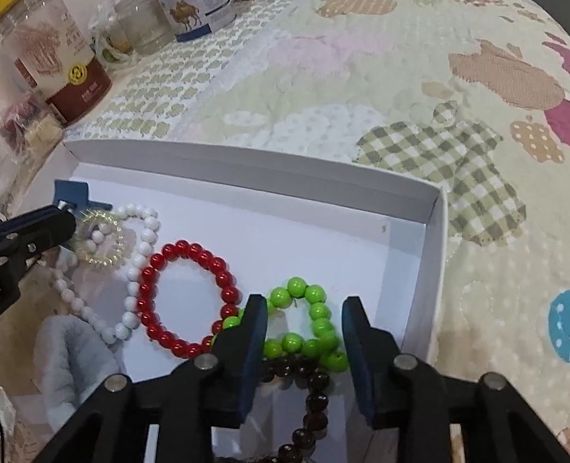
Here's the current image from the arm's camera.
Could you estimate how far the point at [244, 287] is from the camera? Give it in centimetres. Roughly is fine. About 15cm
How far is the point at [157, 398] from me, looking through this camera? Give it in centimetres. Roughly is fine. About 7cm
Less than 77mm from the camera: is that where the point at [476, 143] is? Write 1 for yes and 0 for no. 0
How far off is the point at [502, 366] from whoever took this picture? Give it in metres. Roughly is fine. About 0.11m
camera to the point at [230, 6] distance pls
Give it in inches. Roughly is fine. About 14in
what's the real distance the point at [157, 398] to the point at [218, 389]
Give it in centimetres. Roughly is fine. About 2cm
